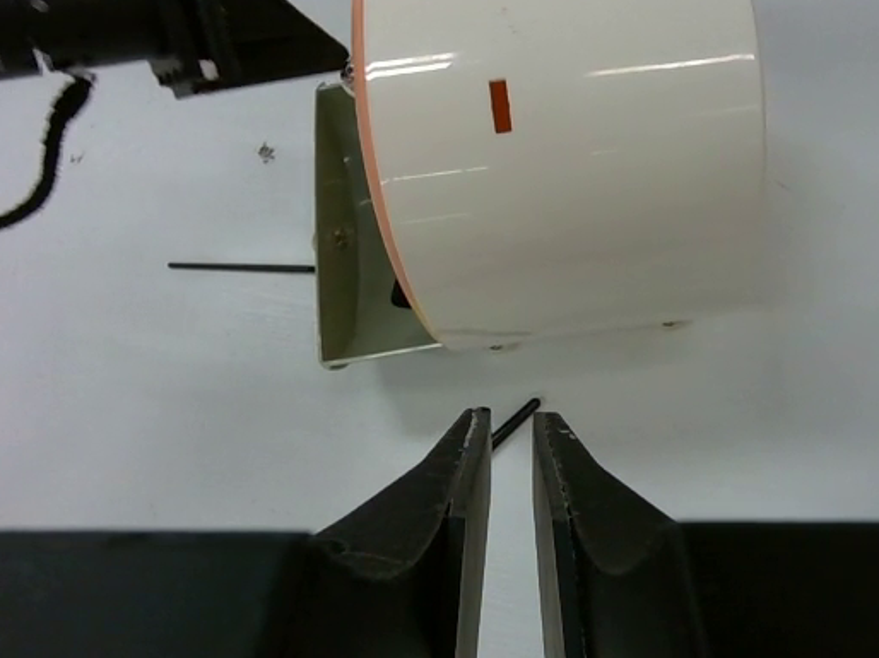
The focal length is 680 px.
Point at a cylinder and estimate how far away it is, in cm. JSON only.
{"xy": [558, 77], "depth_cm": 27.6}
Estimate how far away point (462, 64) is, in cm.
27.8
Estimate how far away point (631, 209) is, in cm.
29.7
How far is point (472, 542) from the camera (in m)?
0.11
